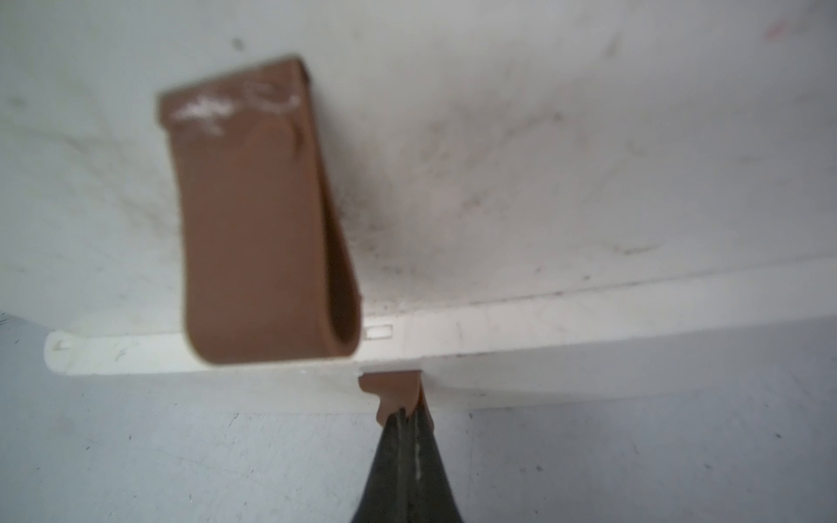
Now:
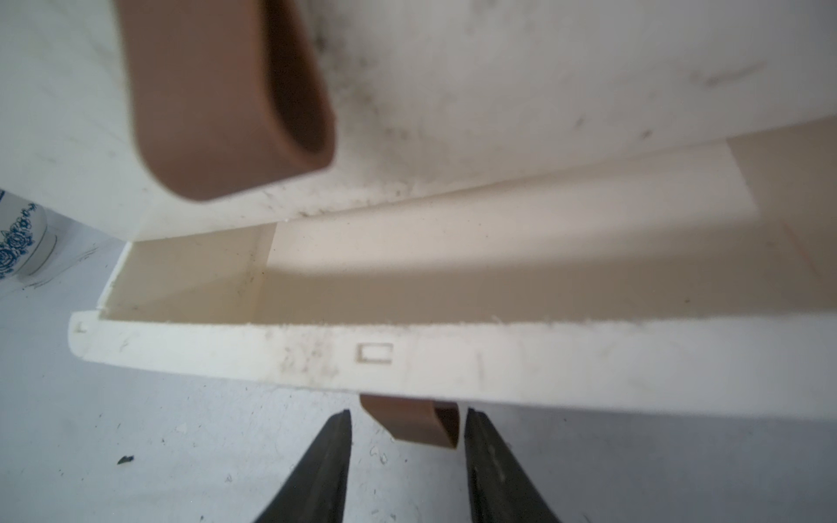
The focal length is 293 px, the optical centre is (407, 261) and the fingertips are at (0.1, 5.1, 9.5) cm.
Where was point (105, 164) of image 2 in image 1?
[86, 277]
